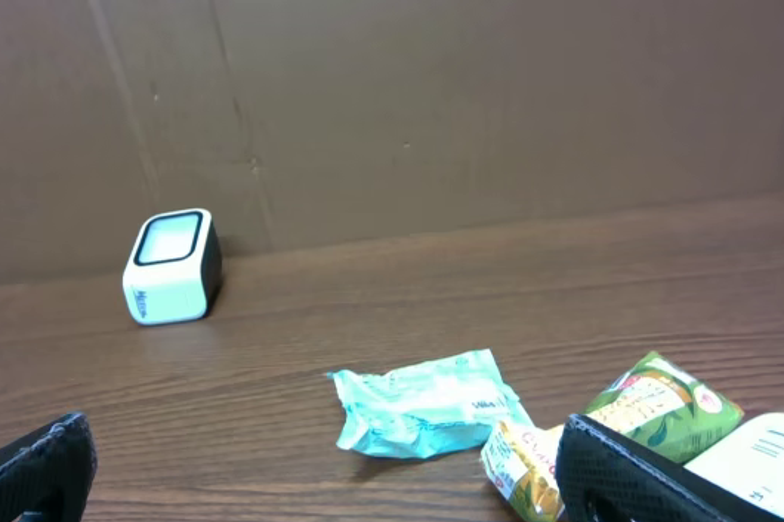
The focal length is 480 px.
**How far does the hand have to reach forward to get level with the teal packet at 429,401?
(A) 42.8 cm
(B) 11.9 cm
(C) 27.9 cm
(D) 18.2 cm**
D

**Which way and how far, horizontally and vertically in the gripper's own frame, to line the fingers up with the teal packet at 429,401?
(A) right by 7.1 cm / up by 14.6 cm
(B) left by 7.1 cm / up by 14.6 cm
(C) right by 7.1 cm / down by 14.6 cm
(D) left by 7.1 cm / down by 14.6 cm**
C

